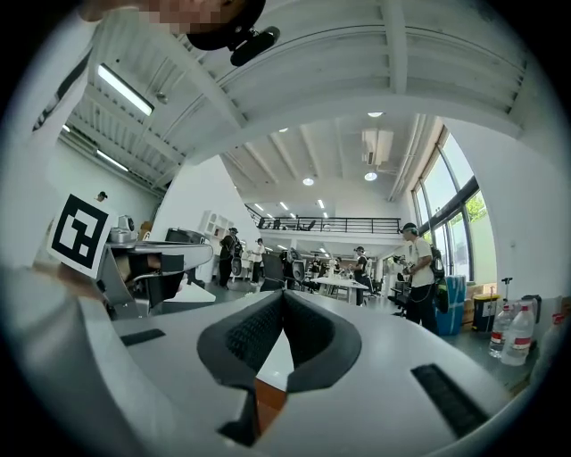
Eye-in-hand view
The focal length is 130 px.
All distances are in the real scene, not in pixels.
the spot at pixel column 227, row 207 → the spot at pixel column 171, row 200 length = 6.8 ft
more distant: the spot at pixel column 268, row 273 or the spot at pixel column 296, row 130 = The spot at pixel column 296, row 130
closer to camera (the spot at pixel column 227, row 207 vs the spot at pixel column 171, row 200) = The spot at pixel column 171, row 200
